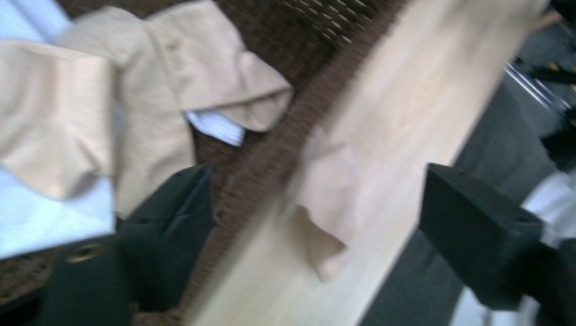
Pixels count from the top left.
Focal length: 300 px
How far away does pixel (x=131, y=170) sit from the point where this was shot? 8.7 inches.
How far into the scene is pixel (x=375, y=165), counting from the camera? 11.3 inches.
Please tell me the depth of pixel (x=127, y=207) as seen from the camera. 8.6 inches.
Measured from the camera, is pixel (x=421, y=277) farther than pixel (x=109, y=106)? Yes.
depth of pixel (x=481, y=158) 16.2 inches.
